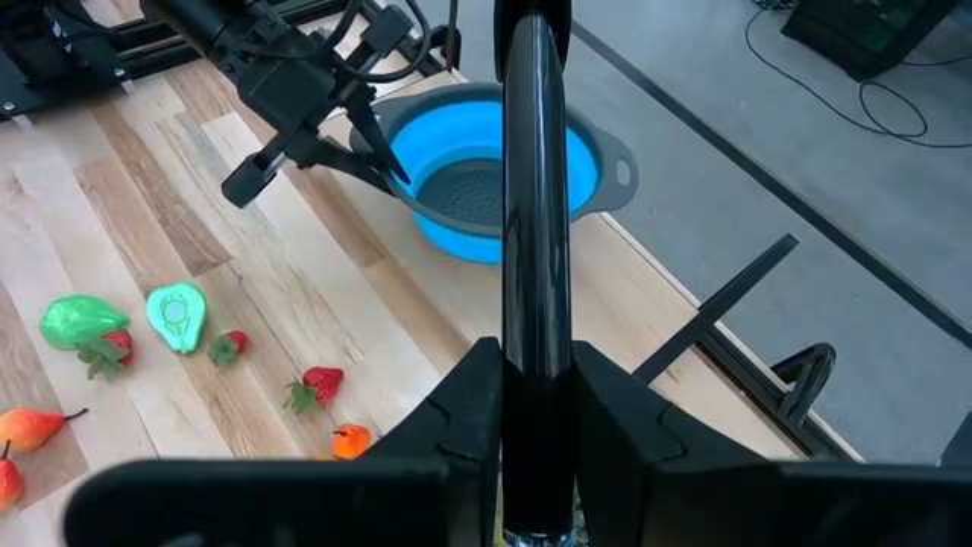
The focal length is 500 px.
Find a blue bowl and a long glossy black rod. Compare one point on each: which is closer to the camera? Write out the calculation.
Blue bowl: at (444, 122), depth ≈ 47.5 cm
Long glossy black rod: at (538, 464), depth ≈ 8.6 cm
Comparison: 8.6 < 47.5
Closer to the camera: long glossy black rod
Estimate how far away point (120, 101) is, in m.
0.569
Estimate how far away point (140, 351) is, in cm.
43.2
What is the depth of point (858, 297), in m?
1.628
